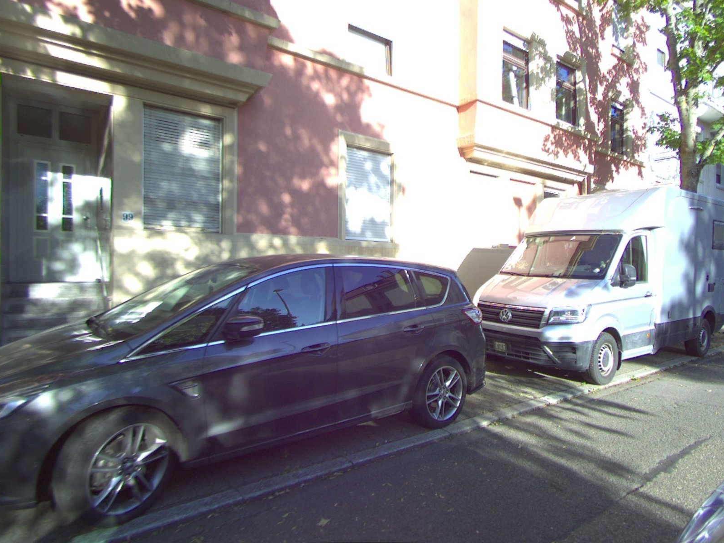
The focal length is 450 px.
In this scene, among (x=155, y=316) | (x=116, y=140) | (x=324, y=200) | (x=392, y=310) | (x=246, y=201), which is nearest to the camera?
(x=155, y=316)

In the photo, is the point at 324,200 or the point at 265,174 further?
the point at 324,200

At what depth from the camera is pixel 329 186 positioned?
26.6 feet

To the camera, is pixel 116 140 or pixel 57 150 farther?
pixel 57 150

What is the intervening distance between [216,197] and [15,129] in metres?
3.35

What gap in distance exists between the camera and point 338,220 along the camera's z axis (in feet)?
27.1

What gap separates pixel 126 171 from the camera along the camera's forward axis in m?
6.25

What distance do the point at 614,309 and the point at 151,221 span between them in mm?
6648

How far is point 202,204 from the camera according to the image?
6.96 m

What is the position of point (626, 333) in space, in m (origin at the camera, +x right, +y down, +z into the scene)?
(3.73, 0.84, 6.31)

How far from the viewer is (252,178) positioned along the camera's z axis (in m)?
7.27

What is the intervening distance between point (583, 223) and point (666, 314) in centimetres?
198

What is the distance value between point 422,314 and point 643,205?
183 inches

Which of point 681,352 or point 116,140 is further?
point 681,352

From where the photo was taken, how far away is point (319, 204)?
8.01 metres

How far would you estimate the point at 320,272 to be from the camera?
3.91 m

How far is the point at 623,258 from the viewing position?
631 centimetres

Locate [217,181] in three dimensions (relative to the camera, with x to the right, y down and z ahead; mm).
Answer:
(-2278, -1363, 7090)

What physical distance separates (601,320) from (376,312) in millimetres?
3611

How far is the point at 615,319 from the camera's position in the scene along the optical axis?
20.0 feet

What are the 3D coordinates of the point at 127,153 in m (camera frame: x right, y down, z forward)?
(-3.24, -1.57, 6.24)

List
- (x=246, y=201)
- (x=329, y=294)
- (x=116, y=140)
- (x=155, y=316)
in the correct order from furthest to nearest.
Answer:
1. (x=246, y=201)
2. (x=116, y=140)
3. (x=329, y=294)
4. (x=155, y=316)

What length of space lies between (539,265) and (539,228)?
2.95 feet
